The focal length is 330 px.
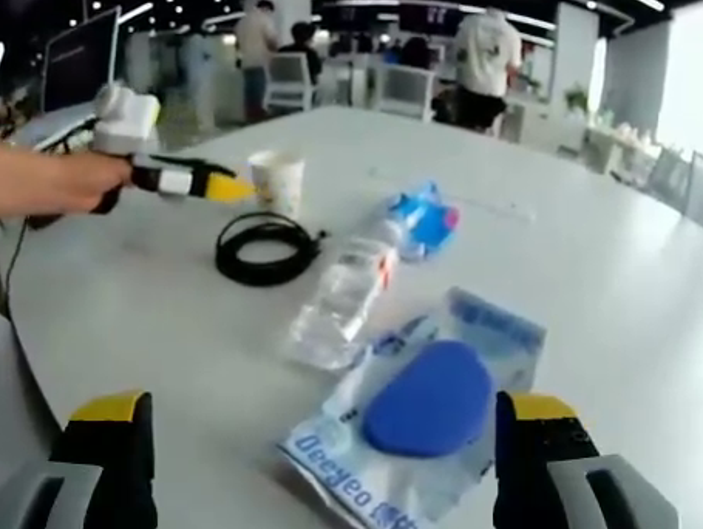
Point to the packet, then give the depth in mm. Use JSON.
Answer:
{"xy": [422, 217], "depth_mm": 389}

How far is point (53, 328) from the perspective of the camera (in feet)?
0.734

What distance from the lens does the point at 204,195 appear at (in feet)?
1.029

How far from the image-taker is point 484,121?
2.385m

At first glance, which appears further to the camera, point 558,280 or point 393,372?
point 558,280

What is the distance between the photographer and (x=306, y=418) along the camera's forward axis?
20.5cm

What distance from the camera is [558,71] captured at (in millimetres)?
3803

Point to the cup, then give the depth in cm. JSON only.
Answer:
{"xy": [277, 180], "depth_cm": 37.6}

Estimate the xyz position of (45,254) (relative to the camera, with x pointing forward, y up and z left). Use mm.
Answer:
(316, 10, 434)

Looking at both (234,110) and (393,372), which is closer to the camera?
(393,372)

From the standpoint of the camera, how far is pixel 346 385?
221 millimetres

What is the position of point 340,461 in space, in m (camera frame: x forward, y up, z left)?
(0.168, -0.116, 0.004)

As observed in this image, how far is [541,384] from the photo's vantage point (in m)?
0.232

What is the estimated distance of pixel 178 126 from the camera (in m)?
3.640

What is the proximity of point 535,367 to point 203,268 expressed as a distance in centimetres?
33.2

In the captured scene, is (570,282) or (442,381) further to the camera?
(570,282)

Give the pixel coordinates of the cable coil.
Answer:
(266, 249)

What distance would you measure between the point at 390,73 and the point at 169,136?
273.3 cm

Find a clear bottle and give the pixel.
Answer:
[343, 294]

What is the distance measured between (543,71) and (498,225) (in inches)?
214.60

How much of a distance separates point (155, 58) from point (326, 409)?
559.9cm
